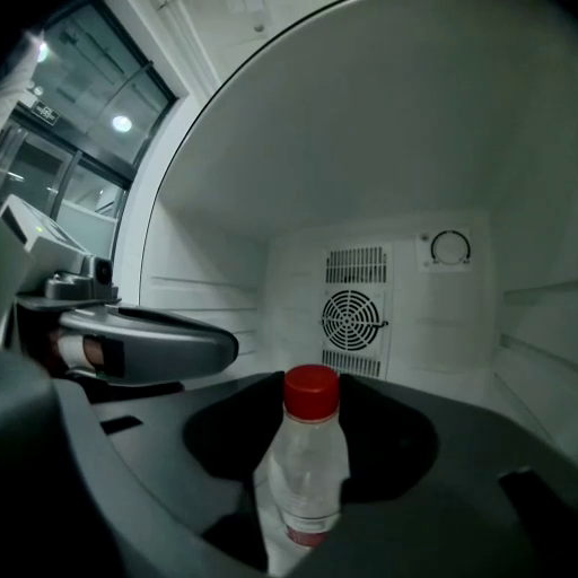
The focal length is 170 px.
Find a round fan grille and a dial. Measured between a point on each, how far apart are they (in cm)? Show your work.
Round fan grille: pixel (353, 317), depth ~ 21.5 cm
Dial: pixel (449, 247), depth ~ 16.3 cm
Difference in the image plane ~ 13.5 cm
Depth difference = 21.5 - 16.3 = 5.2 cm
Distance = sqrt(difference in the image plane**2 + depth difference**2) = sqrt(13.5**2 + 5.2**2) = 14.5 cm
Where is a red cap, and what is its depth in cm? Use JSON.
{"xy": [309, 390], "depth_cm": 8.1}
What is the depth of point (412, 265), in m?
0.188
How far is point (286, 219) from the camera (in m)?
0.234
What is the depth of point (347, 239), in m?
0.237
